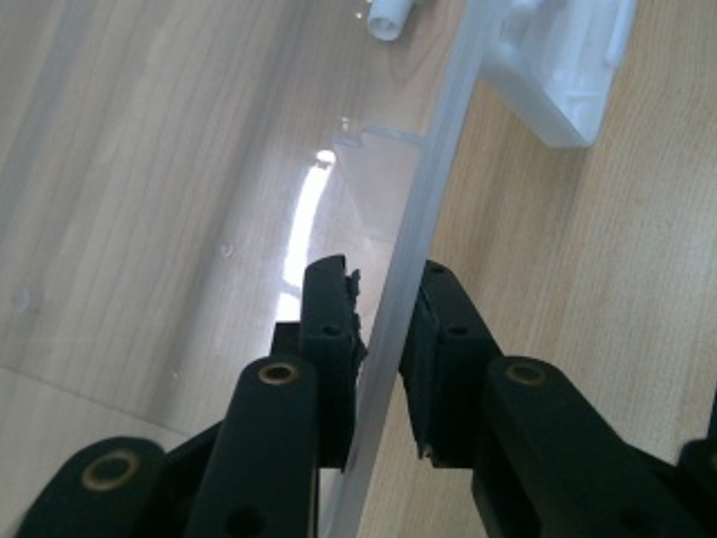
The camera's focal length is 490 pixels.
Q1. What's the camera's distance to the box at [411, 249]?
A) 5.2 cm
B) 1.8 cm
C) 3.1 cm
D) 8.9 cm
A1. D) 8.9 cm

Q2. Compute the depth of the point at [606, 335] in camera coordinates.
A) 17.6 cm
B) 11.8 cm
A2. A) 17.6 cm

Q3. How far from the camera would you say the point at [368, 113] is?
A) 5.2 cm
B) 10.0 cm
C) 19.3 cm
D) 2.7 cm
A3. C) 19.3 cm

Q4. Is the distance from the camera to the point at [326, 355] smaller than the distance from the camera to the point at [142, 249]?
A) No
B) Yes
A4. B) Yes

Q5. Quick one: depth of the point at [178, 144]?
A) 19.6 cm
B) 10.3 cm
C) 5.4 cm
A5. A) 19.6 cm

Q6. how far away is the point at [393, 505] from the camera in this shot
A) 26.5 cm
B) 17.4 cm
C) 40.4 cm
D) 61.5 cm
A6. B) 17.4 cm

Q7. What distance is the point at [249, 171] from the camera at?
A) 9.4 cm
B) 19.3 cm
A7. B) 19.3 cm

